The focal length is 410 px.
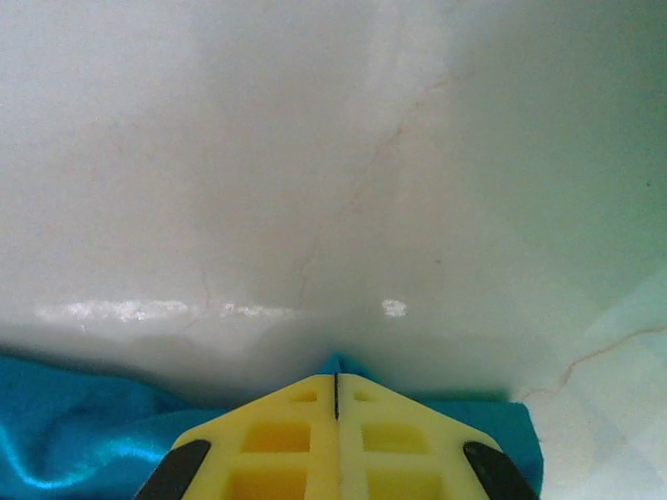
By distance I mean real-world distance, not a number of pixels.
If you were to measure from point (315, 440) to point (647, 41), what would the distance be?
4.02 inches

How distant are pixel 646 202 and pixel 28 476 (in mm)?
164

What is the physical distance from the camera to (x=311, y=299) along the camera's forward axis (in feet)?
0.35

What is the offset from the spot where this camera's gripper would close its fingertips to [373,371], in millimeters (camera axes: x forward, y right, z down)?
(24, 11, 1)

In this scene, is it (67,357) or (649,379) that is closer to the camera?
(67,357)

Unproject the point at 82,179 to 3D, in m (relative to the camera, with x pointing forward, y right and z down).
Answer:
(0.087, -0.053, -0.015)

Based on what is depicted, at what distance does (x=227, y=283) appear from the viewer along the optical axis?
101mm

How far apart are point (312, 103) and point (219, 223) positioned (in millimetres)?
34

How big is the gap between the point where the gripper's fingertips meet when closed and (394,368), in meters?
0.03

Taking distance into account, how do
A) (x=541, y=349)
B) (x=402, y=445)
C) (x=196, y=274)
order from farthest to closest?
(x=541, y=349) > (x=196, y=274) > (x=402, y=445)

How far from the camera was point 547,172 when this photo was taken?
0.10m

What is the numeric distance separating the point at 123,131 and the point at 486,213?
0.08m

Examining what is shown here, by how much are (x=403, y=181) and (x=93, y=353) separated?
0.09 m

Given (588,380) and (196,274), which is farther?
(588,380)

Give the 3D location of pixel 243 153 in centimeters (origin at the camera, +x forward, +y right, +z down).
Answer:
(8.8, -1.9, -2.1)

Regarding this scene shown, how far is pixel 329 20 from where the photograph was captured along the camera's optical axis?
7.8 centimetres

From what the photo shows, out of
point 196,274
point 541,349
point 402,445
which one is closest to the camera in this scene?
point 402,445

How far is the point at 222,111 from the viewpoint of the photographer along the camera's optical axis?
84 millimetres

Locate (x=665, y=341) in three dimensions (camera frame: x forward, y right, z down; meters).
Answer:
(0.123, 0.101, 0.028)

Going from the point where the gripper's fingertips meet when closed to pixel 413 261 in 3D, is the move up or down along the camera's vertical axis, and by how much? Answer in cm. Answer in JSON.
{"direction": "up", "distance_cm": 3.1}

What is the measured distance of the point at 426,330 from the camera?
11.3cm

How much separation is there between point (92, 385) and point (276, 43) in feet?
0.31

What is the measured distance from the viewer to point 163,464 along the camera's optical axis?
0.190ft

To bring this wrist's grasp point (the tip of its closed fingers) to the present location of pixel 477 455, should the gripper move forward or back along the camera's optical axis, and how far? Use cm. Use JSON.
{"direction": "back", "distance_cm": 3.5}

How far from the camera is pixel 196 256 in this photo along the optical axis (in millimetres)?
97

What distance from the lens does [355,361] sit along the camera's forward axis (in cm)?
11.6

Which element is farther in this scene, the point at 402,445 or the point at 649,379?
the point at 649,379
